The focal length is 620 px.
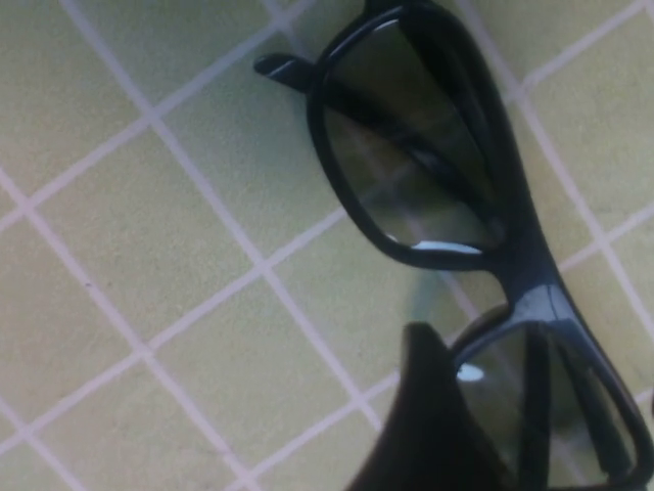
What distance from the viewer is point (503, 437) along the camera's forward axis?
7.06 inches

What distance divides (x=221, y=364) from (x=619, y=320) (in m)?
0.113

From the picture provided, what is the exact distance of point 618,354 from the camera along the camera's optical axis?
0.179m

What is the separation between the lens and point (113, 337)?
0.554 feet

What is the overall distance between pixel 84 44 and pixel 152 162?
0.032 metres

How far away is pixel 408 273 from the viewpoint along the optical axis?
0.560 ft

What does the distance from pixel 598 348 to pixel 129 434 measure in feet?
0.434

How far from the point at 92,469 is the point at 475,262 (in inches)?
4.79

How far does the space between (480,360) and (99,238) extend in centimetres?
10.9

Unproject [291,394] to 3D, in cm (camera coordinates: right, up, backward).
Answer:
(-0.9, -3.8, -17.5)

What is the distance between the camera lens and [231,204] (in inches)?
6.45

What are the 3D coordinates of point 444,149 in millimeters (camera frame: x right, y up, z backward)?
(31, 29, -162)

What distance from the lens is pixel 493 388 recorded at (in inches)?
6.93

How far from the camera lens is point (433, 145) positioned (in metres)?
0.162

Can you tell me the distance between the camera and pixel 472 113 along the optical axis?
16.0 cm

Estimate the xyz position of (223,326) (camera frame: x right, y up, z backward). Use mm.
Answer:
(-28, -19, -170)

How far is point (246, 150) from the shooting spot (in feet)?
0.530

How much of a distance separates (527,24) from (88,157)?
117mm
